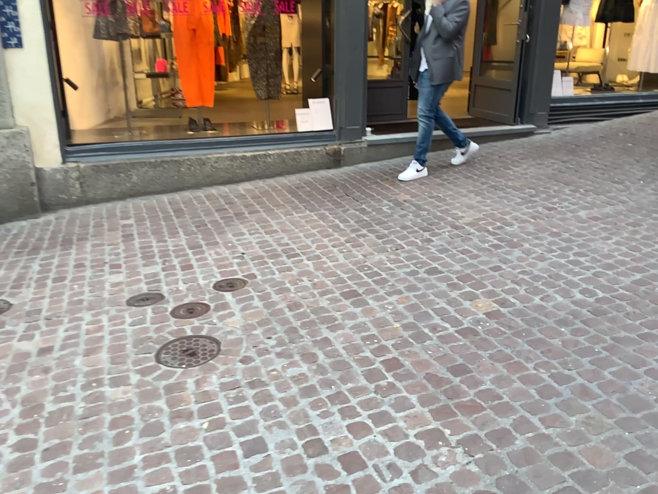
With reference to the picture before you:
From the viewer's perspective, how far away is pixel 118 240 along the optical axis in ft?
14.0

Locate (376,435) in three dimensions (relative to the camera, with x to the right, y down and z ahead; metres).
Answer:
(0.17, 0.66, 2.13)

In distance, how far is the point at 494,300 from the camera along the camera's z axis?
10.0ft

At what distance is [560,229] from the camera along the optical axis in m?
3.93

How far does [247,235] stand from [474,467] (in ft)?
8.68

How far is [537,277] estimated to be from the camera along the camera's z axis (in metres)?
3.28

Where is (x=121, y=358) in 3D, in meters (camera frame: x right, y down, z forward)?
(-0.94, 0.50, 2.75)

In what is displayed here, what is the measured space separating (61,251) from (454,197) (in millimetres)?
2881

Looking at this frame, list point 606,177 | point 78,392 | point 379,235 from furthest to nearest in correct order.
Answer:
point 606,177 > point 379,235 > point 78,392

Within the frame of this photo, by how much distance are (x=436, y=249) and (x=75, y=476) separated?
95.4 inches

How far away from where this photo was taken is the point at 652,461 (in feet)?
6.31

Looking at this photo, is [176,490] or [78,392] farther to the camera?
[78,392]

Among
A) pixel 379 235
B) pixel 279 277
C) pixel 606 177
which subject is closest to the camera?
pixel 279 277

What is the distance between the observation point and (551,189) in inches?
186

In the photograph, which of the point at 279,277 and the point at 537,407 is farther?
the point at 279,277

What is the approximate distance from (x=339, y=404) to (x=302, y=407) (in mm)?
142

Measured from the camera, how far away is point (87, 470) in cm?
204

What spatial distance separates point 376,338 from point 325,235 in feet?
4.85

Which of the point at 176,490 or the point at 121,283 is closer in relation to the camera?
the point at 176,490

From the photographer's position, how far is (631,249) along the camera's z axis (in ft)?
11.6

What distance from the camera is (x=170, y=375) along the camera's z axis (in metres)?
2.58

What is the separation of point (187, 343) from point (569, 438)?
1.68 m

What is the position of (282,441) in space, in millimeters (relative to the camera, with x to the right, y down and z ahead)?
(-164, 680, 2129)
